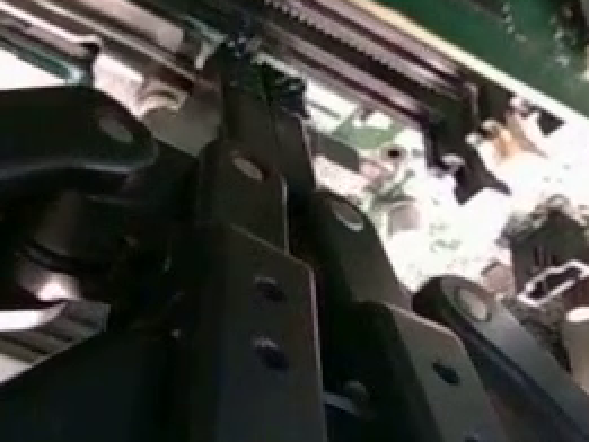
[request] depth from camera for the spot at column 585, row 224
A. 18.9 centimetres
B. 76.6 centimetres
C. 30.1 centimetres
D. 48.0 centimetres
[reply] A
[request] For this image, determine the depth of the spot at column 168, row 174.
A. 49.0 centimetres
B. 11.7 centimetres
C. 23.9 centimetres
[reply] B
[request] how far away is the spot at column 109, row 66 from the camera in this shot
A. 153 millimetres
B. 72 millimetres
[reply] A
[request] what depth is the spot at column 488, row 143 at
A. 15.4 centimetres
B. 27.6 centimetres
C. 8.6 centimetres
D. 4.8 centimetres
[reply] A
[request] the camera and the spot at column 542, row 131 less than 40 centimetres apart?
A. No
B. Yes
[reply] B
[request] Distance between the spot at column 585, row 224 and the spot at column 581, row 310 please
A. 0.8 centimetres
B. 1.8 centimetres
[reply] B
